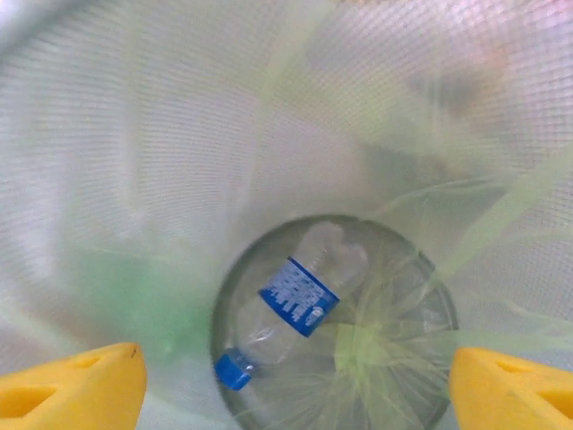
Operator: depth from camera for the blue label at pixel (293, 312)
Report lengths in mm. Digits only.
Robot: 306
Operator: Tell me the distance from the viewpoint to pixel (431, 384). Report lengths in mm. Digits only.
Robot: 316
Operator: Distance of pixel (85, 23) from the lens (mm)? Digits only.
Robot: 131
